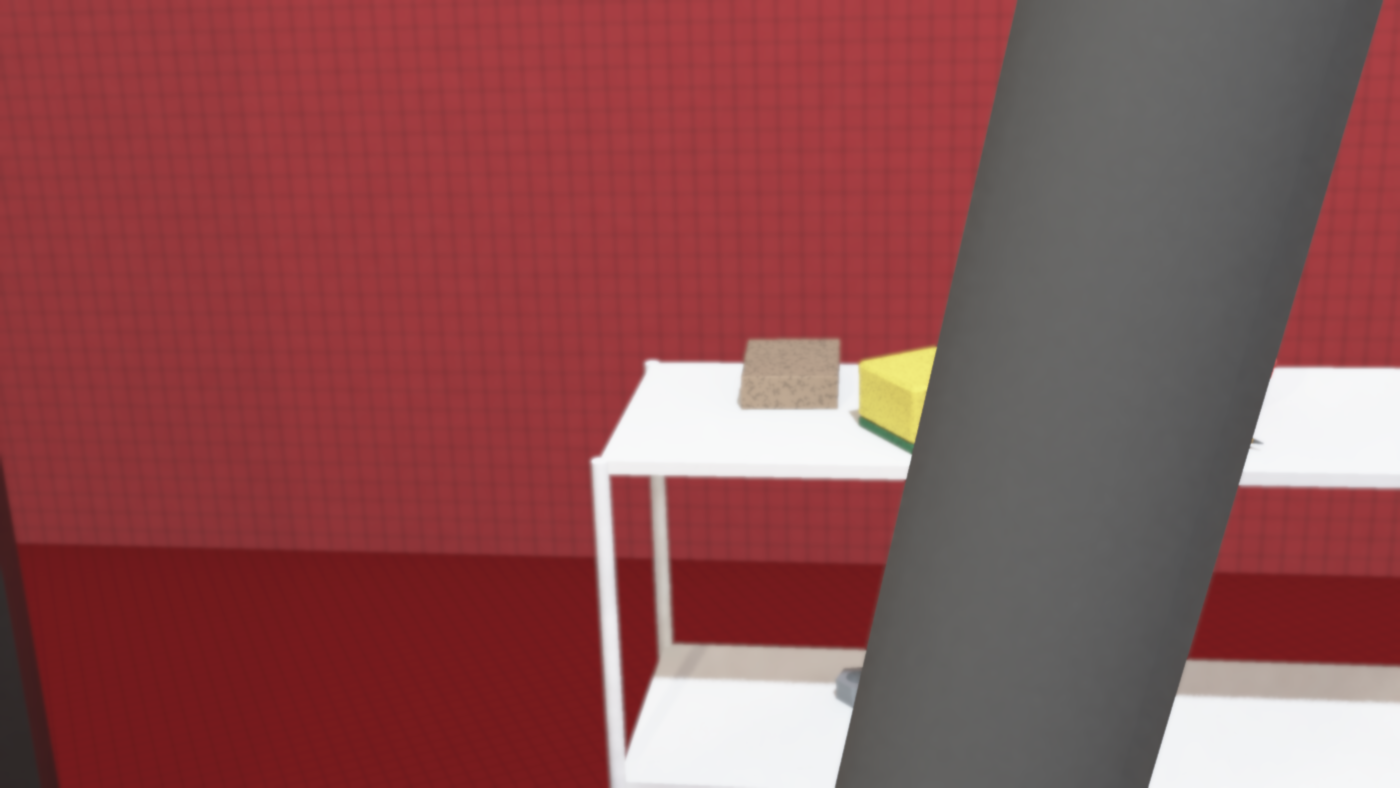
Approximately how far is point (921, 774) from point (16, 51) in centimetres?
309.8

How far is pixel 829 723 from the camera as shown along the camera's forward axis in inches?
40.28

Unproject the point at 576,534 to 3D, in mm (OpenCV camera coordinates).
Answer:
(-226, 257, 3166)

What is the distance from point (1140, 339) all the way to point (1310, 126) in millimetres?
33

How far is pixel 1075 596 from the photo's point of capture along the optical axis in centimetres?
22.8

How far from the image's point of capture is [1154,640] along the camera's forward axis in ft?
0.765

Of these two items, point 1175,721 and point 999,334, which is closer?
point 999,334

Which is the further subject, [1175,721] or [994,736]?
[1175,721]

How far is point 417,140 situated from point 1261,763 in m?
2.248

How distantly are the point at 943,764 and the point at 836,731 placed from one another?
2.587 ft

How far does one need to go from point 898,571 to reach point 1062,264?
0.054m

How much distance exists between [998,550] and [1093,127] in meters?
0.057

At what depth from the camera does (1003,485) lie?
0.748 feet

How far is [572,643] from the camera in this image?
2.846m

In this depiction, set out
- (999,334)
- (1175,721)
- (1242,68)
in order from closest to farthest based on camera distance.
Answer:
(1242,68) → (999,334) → (1175,721)

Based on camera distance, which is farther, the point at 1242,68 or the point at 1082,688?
the point at 1082,688

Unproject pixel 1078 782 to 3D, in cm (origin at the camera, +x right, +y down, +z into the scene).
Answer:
(5.2, 5.3, 23.8)

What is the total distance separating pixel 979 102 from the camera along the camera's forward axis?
281.4 centimetres

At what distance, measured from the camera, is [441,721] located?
2.616m

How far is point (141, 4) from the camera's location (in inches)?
116.37

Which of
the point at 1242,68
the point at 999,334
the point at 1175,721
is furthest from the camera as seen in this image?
the point at 1175,721

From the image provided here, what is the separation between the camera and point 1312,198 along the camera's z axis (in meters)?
0.219

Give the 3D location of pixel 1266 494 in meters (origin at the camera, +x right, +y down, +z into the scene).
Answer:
(0.970, 0.172, 2.961)
